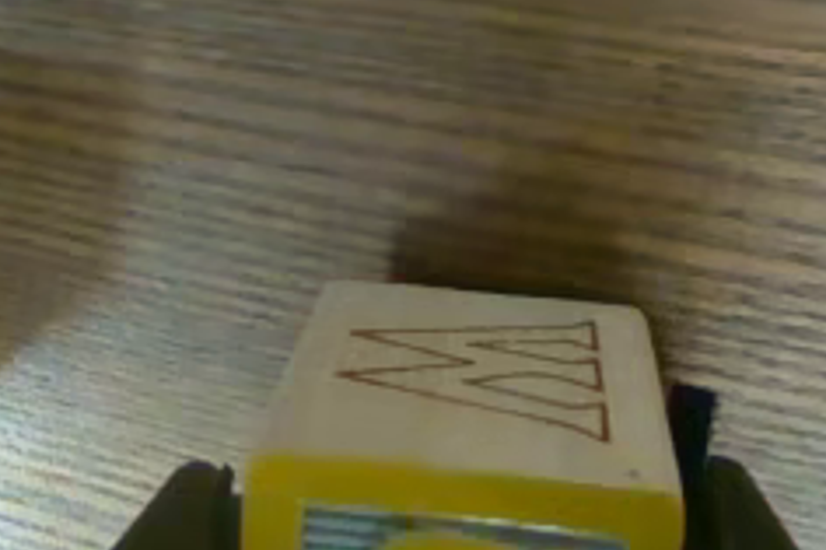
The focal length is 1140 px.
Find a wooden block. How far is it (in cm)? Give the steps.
Pixel: (463, 509)
Edges: (246, 516), (680, 516)
Apparent size = 680 - 246 = 434 px
Real size: about 2.9 cm
Distance = focal length * real size / apparent size = 1140 * 2.9 / 434 = 7.6 cm
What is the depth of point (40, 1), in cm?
11.6
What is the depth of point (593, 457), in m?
0.077
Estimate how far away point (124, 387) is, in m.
0.124
